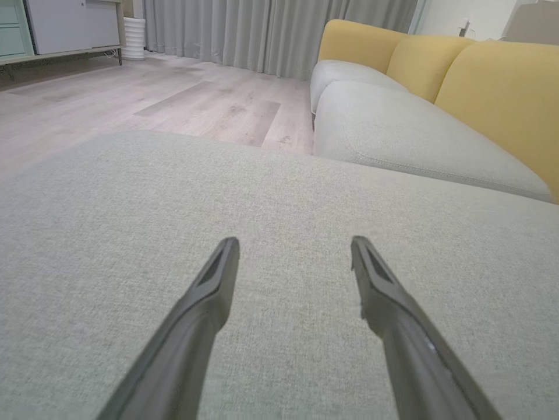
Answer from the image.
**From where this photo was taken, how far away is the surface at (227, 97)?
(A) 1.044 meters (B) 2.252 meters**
B

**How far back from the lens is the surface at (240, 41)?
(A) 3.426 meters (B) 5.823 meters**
A

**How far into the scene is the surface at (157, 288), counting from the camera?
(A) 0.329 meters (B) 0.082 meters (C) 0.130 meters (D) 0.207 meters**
D

